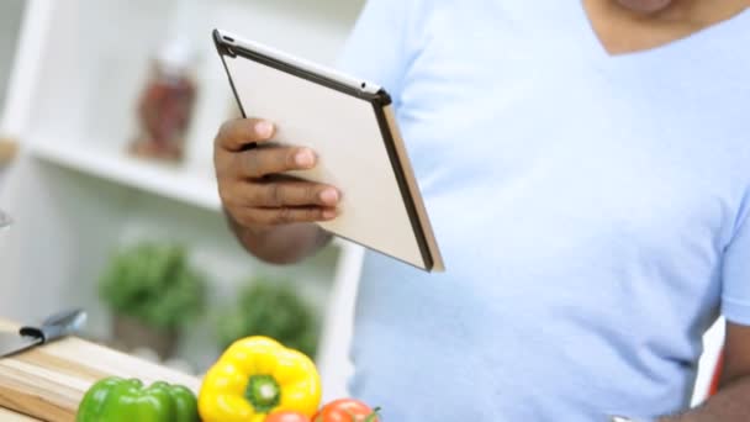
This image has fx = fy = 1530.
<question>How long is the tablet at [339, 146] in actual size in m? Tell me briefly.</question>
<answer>That's around 0.27 metres.</answer>
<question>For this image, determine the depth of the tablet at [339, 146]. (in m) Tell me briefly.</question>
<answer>The depth is 1.26 metres.</answer>
